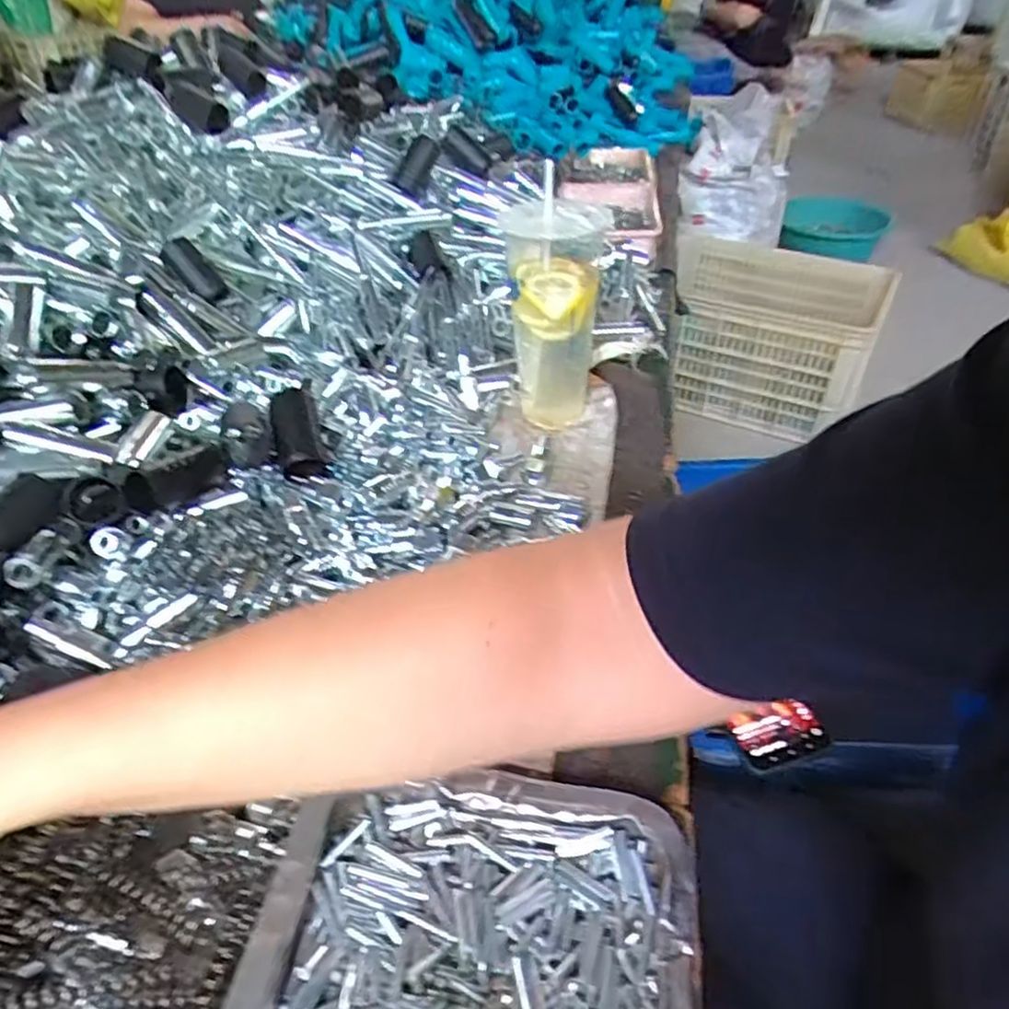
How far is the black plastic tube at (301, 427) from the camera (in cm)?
50.7
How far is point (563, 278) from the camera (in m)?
0.57
